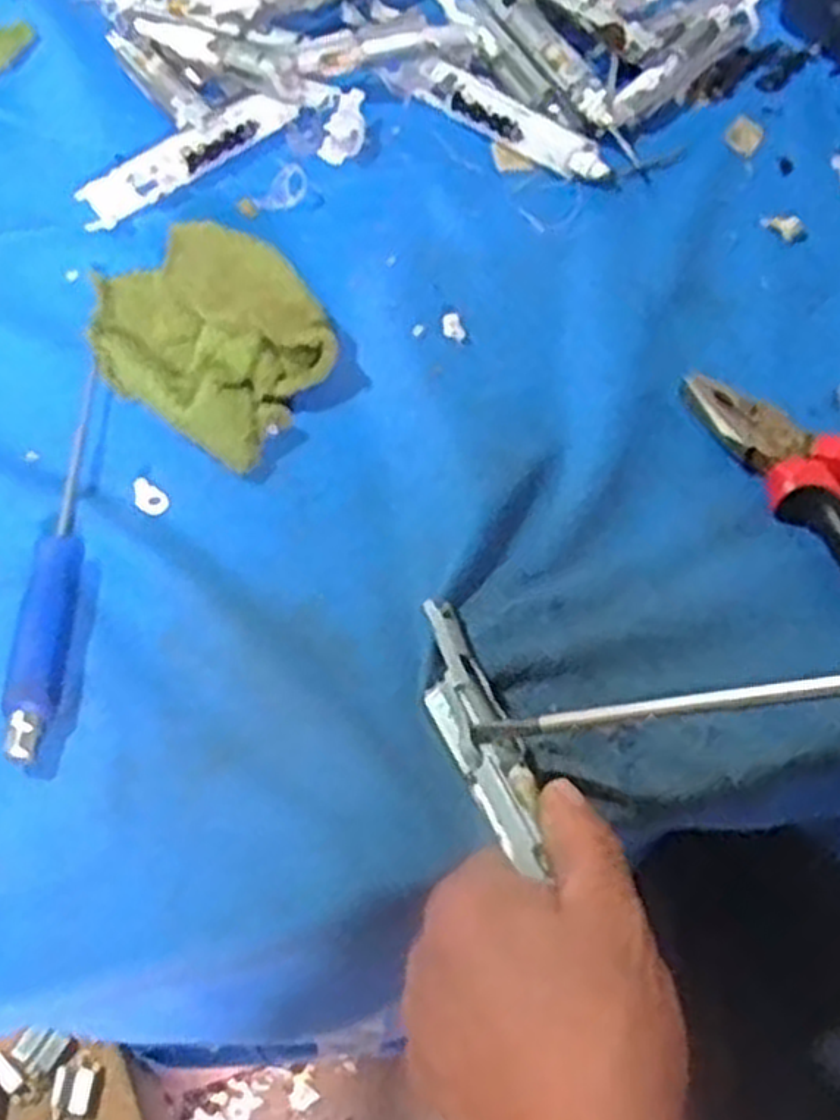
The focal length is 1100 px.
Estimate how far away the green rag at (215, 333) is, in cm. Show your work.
Opposite edges: (97, 276), (287, 429)
True size ~ 10.7 cm
Apparent size = sqrt((287 - 97)**2 + (429 - 276)**2) = 244 px
Depth = focal length * true size / apparent size = 1100 * 10.7 / 244 = 48.2 cm
